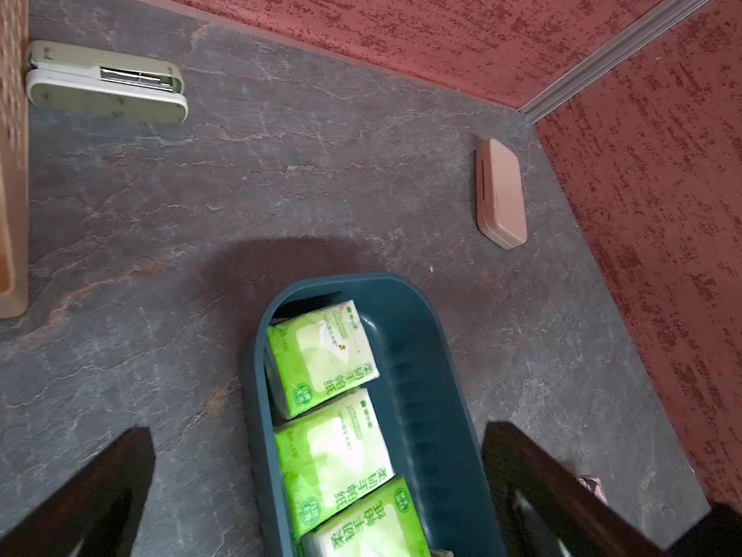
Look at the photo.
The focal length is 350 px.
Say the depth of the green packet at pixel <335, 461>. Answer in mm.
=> Estimated at 209 millimeters.
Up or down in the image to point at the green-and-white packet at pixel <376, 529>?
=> It has to go down to point at the green-and-white packet at pixel <376, 529>.
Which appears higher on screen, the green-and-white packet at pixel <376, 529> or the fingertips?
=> In the photo, the fingertips appear higher than the green-and-white packet at pixel <376, 529>.
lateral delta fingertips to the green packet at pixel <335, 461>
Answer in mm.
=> 9 millimeters right, roughly.
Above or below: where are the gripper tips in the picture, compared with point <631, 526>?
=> The gripper tips appear above point <631, 526> in the picture.
